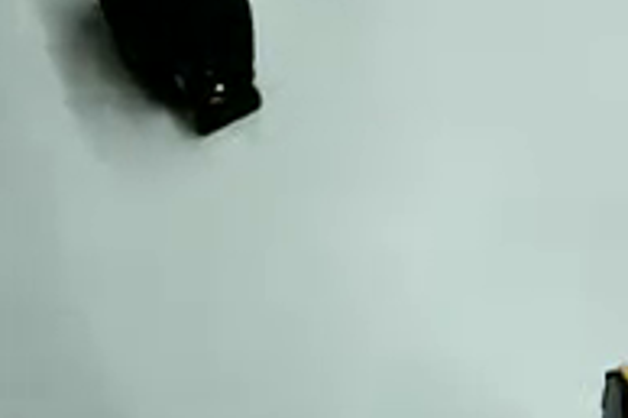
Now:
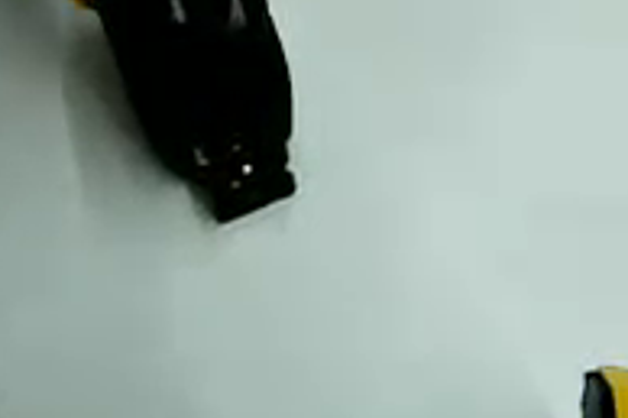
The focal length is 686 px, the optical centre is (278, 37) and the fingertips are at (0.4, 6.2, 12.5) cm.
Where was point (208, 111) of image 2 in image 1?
[184, 38]
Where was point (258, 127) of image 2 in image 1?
[227, 55]
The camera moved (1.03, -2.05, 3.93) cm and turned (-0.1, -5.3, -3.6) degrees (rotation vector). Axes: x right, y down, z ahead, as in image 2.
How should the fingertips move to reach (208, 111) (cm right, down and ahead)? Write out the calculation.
In image 1: (184, 38)
Lens distortion: small
Corrected for the turn = (184, 38) rotated by (0.1, 5.3, 3.6) degrees = (248, 33)
Shift in y = 33 - 111 = -78 px
Pixels from centre = 33 - 37 = -4 px
Depth = (focal length × move down - pixels from centre × move ahead) / shift = (686 × (-2.05) - (-4) × 3.93) / (-78) = (-1406.3 - (-15.72)) / (-78) = -1390.58 / (-78) = 17.8 cm
Right of the camera = (x - centre x) × depth / focal length = (208 - 278) × 17.8 / 686 = -1.8 cm
Down from the camera = (y - centre y) × depth / focal length = (111 - 37) × 17.8 / 686 = 1.9 cm
Offset = (right, down, depth) - fingertips = (-1.8, 1.9, 17.8) - (0.4, 6.2, 12.5) = (-2.2, -4.3, 5.3) cm
If I closed now, would that point be between the fingertips? no
